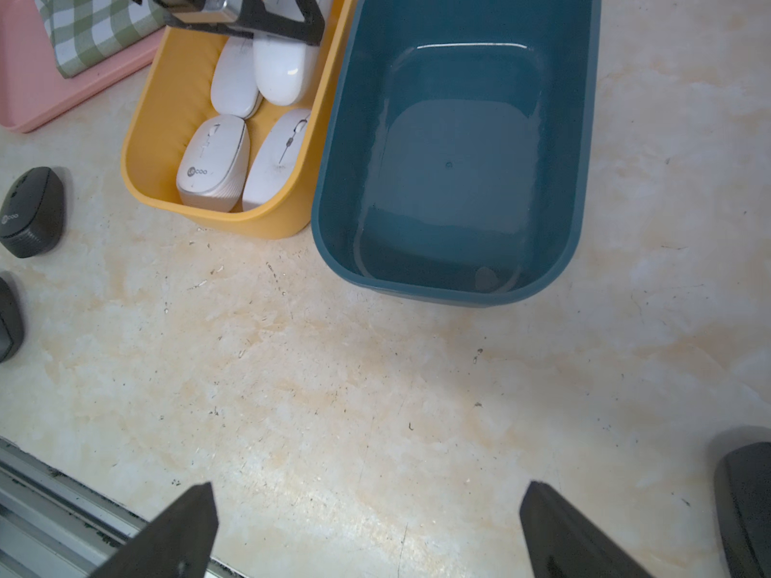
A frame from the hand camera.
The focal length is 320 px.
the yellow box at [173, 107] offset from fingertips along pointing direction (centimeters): 25.9
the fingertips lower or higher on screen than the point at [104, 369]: lower
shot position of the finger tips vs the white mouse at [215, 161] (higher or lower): lower
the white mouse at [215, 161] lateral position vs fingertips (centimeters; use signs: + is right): -13.6
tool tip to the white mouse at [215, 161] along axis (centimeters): 23.5
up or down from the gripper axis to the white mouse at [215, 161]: up
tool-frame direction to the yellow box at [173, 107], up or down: up
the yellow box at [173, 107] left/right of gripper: left
